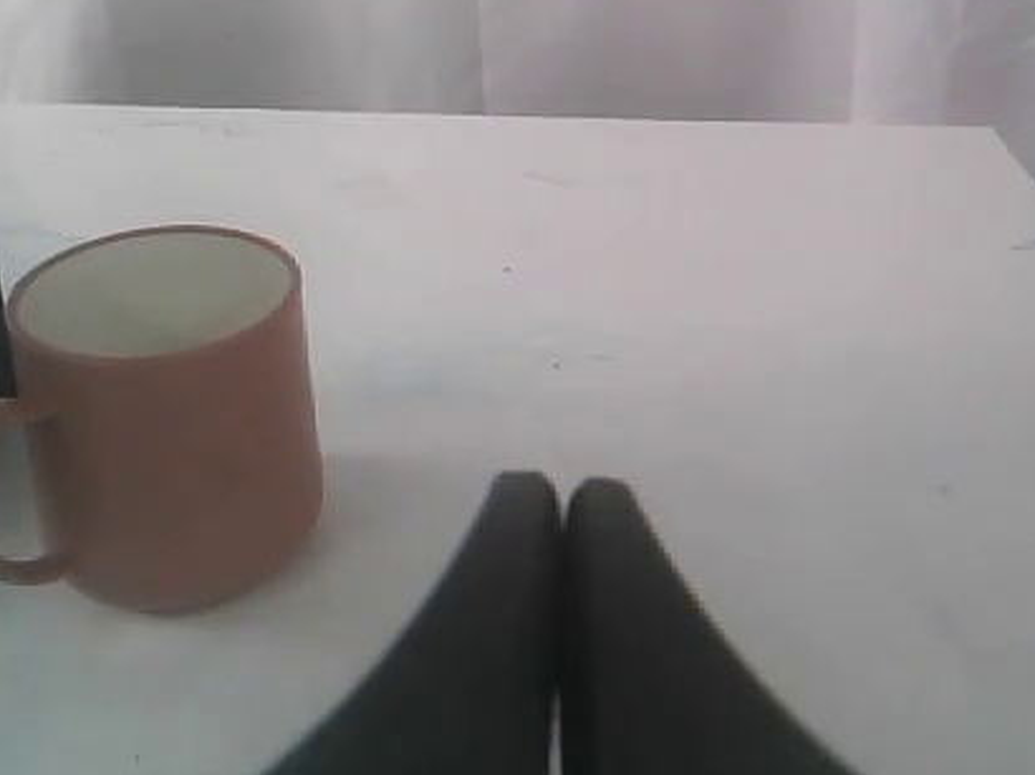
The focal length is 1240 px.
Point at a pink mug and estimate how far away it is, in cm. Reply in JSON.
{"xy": [167, 405], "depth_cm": 33.1}
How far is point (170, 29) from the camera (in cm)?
79.4
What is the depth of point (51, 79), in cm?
80.4
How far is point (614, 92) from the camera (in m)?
0.81
